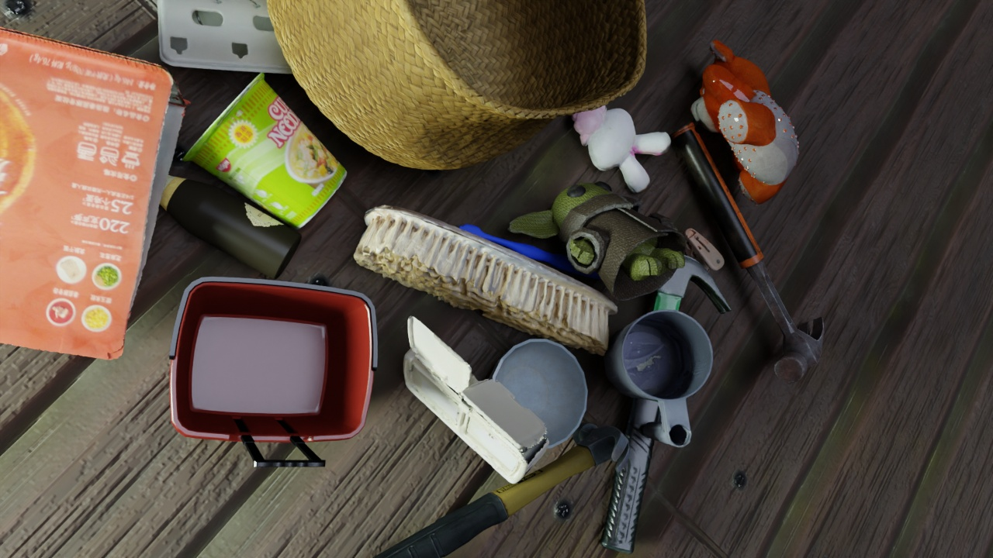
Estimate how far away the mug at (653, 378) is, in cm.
69.0
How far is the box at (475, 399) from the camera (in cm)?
58.6
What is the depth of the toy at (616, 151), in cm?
79.4
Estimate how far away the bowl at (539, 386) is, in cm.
70.6
